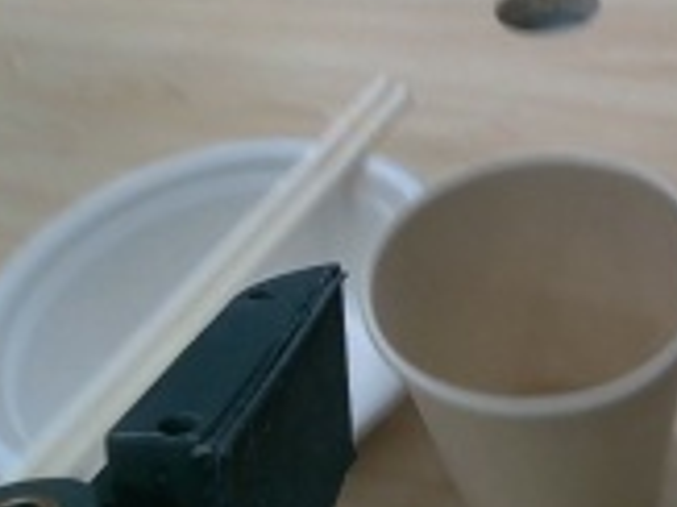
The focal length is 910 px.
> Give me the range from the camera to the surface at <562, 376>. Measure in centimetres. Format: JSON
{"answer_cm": 24.9}
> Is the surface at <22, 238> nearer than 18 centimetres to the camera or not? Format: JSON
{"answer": false}
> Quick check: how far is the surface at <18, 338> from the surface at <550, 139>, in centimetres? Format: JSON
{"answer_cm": 19.2}
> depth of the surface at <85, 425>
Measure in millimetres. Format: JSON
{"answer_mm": 231}
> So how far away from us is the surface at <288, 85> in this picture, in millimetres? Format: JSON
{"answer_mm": 411}
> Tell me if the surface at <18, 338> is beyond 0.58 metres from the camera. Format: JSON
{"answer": false}
